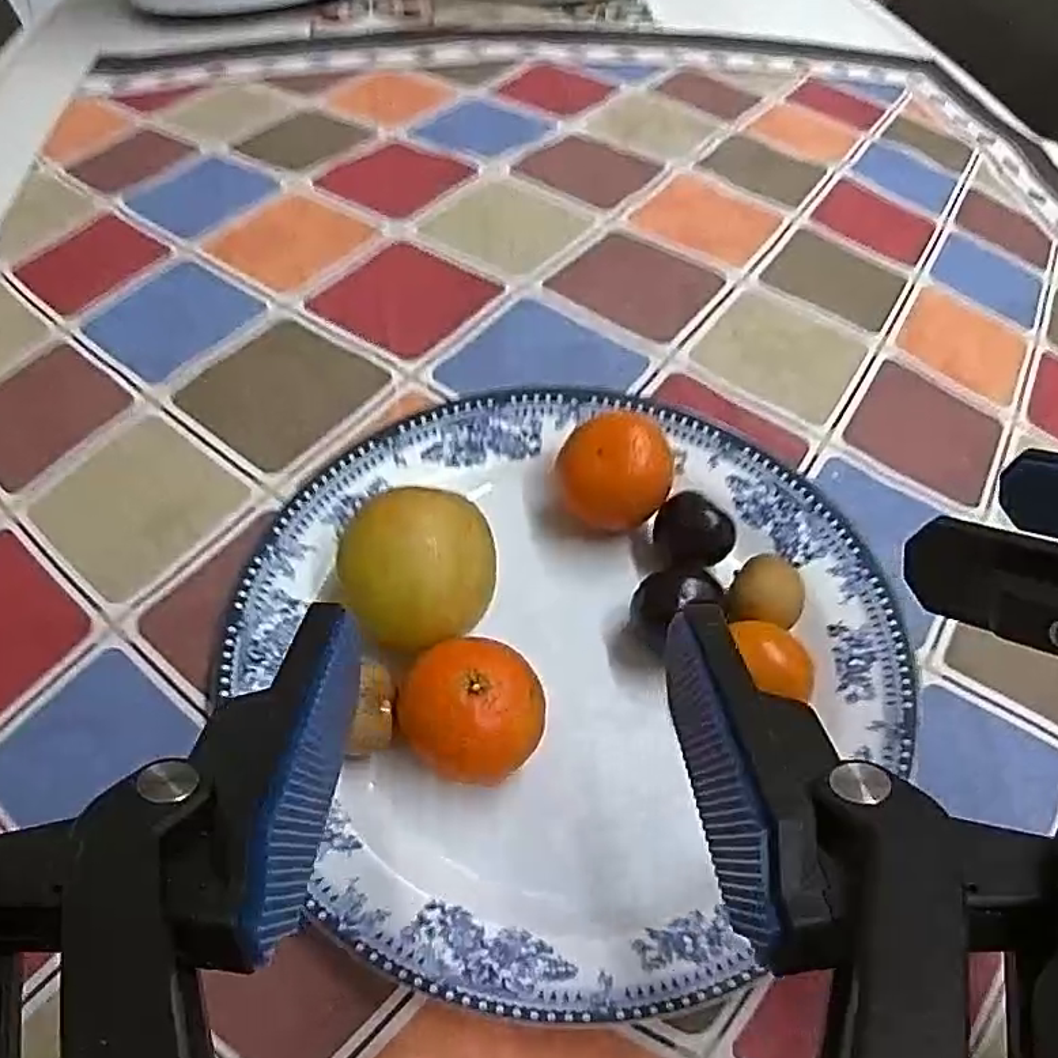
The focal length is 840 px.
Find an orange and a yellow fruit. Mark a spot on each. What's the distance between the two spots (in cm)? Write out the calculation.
Orange: at (472, 702), depth ≈ 20.7 cm
Yellow fruit: at (420, 560), depth ≈ 22.6 cm
Difference in the image plane ≈ 3.7 cm
Depth difference = 22.6 − 20.7 = 1.9 cm
Straight-line distance = √(difference in the image plane² + depth difference²) = √(3.7² + 1.9²) = 4.2 cm
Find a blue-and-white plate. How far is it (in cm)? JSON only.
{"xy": [556, 892], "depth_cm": 19.8}
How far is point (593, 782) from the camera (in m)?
0.222
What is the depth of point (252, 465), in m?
0.299
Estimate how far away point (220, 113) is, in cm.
48.8
